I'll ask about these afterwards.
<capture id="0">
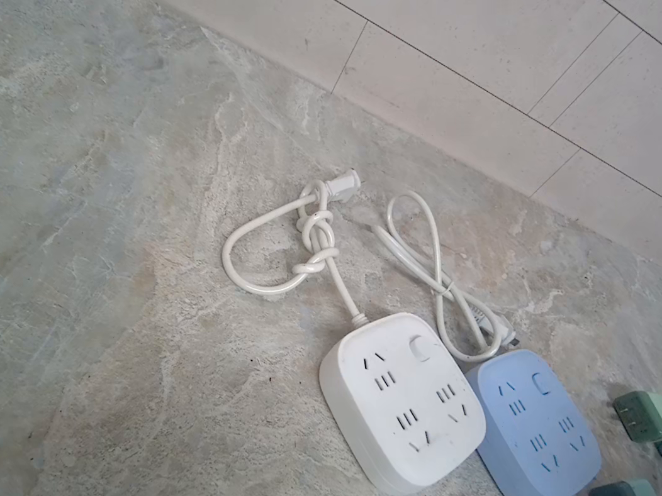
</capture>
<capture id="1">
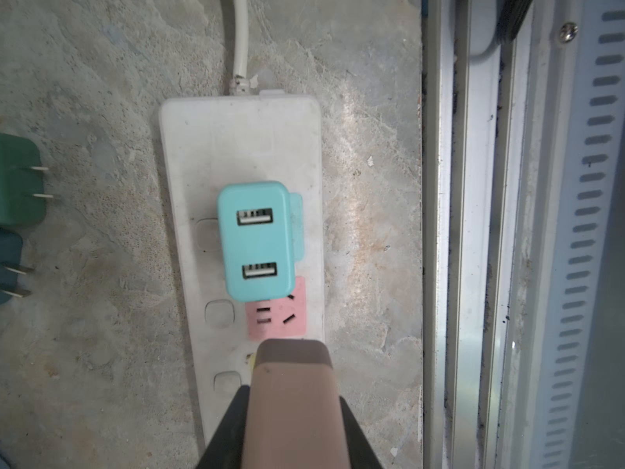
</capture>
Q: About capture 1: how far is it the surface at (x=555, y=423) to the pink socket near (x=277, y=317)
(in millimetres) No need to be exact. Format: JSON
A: {"answer_mm": 266}
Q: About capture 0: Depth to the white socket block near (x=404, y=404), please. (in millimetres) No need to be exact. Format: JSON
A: {"answer_mm": 259}
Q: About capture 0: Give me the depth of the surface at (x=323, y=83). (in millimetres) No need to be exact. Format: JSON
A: {"answer_mm": 555}
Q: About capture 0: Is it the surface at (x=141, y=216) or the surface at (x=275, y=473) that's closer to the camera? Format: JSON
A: {"answer": "surface at (x=275, y=473)"}
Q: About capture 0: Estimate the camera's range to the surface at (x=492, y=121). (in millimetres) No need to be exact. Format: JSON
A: {"answer_mm": 592}
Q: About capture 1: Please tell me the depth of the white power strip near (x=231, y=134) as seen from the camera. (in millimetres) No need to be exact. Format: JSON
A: {"answer_mm": 125}
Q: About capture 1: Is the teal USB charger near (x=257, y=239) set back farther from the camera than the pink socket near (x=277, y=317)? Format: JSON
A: {"answer": false}
